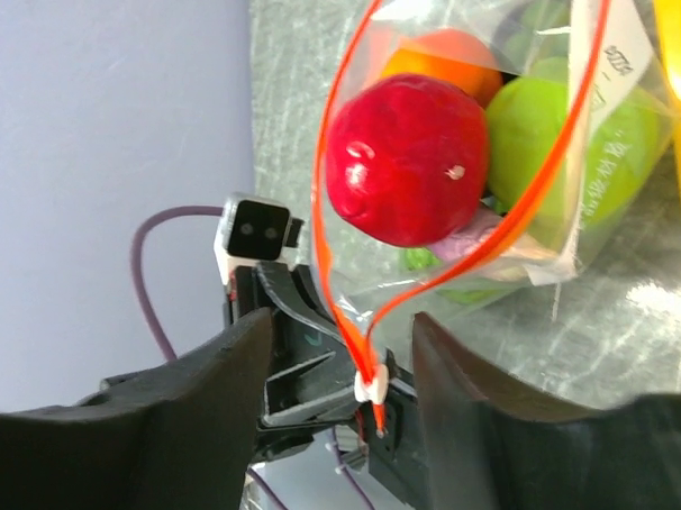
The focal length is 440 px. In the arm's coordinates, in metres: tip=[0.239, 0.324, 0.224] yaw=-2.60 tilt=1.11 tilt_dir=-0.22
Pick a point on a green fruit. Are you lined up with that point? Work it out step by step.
Green fruit: at (527, 112)
Going straight down, the gripper lands at: (634, 257)
Offset right in the image ≈ 0.002 m
Offset up in the image ≈ 0.073 m
Image right, in the arm's axes = (cos(yaw), sin(yaw)) = (cos(-2.60), sin(-2.60)) = (-0.857, -0.516)
Image up, in the arm's axes = (-sin(yaw), cos(yaw)) = (0.516, -0.857)
Move = offset right × image right + offset up × image up = 0.002 × (-0.857, -0.516) + 0.073 × (0.516, -0.857) = (0.036, -0.064) m
Target = tip + move = (0.239, 0.324) + (0.036, -0.064) = (0.275, 0.260) m
Distance to move = √(0.036² + (-0.064)²) = 0.073 m
Lined up (within 0.02 m)? 0.073 ≥ 0.02, so no
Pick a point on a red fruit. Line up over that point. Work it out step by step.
Red fruit: at (407, 145)
Going straight down, the gripper lands at: (634, 257)
Offset right in the image ≈ -0.012 m
Offset up in the image ≈ 0.059 m
Image right, in the arm's axes = (cos(yaw), sin(yaw)) = (cos(-2.60), sin(-2.60)) = (-0.857, -0.516)
Image up, in the arm's axes = (-sin(yaw), cos(yaw)) = (0.516, -0.857)
Move = offset right × image right + offset up × image up = -0.012 × (-0.857, -0.516) + 0.059 × (0.516, -0.857) = (0.041, -0.044) m
Target = tip + move = (0.239, 0.324) + (0.041, -0.044) = (0.280, 0.280) m
Distance to move = √(0.041² + (-0.044)²) = 0.060 m
Lined up already (within 0.02 m)? 0.060 ≥ 0.02, so no
